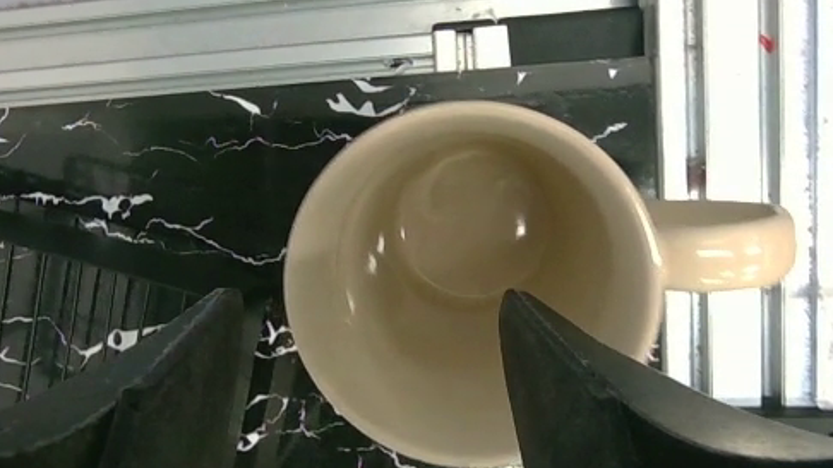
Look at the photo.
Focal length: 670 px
Operator: Give me the side offset to the upright cream-beige cup at (x=473, y=266), measured from the fingertips. Tell me briefly.
Robot: Probably 4.4 centimeters right.
Operator: At which pixel can you see an aluminium rail, and how far away, in centimeters?
Robot: (x=252, y=26), 34.0 centimeters
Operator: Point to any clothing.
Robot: I'd need a view that shows the clothing, and this one doesn't.
